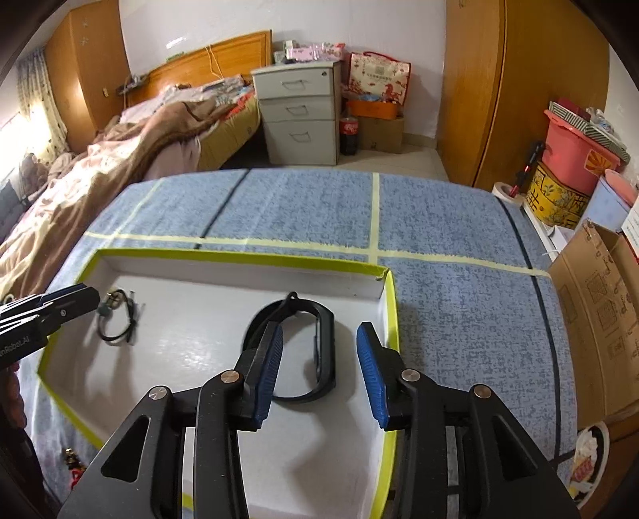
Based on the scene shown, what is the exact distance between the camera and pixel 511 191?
0.68 meters

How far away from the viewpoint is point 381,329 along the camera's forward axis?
0.14 metres

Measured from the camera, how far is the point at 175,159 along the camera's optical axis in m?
0.62

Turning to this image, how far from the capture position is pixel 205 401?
0.06 m

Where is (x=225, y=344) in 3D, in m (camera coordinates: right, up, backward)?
(-0.060, -0.049, -0.146)

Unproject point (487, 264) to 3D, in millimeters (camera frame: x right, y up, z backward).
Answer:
(143, 3, -172)

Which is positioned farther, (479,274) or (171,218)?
(171,218)

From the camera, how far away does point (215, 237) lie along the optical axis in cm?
21.2

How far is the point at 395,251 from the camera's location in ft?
0.61

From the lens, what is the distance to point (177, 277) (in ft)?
0.58

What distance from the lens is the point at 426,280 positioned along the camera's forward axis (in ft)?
0.55

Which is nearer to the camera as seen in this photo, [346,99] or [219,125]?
[219,125]

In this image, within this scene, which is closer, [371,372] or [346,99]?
[371,372]

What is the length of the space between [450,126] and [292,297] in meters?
1.33

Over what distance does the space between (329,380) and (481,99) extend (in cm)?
100.6

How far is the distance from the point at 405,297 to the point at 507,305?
0.287ft

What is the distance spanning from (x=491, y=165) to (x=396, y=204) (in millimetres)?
800
